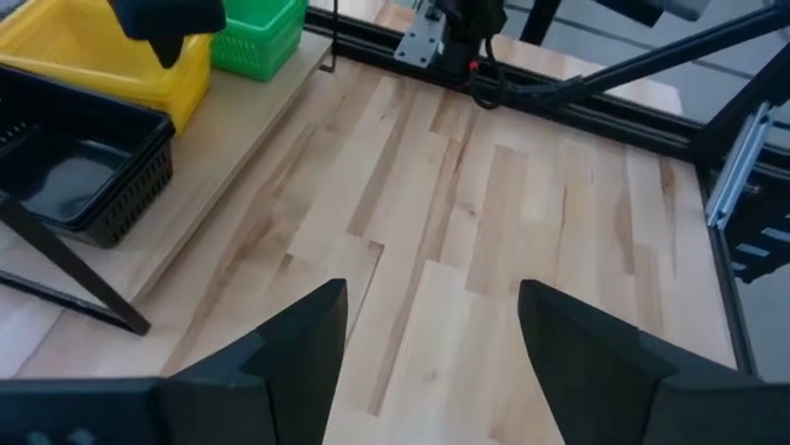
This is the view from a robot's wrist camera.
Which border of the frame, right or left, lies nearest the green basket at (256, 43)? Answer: Left.
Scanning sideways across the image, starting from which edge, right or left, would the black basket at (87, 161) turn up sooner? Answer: Left.
